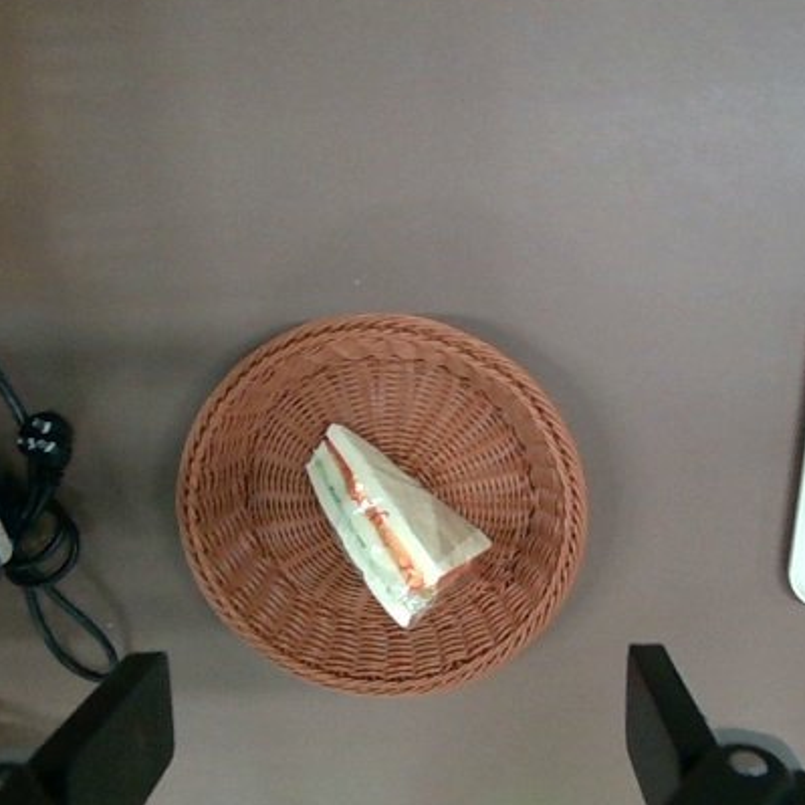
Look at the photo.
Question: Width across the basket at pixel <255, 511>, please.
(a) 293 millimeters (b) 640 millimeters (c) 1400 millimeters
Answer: (a) 293 millimeters

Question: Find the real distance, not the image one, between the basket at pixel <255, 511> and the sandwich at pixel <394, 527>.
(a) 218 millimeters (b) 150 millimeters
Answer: (b) 150 millimeters

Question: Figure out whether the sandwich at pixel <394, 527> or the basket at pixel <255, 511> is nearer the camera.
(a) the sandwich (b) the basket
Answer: (a) the sandwich

